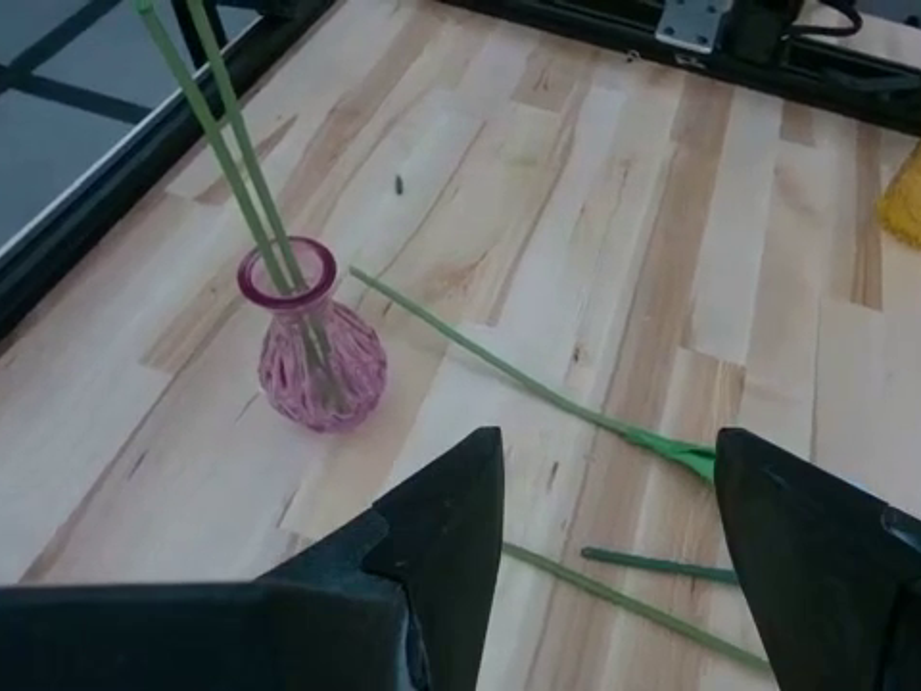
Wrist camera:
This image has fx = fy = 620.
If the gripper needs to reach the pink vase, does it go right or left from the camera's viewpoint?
left

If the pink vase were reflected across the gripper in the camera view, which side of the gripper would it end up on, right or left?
right

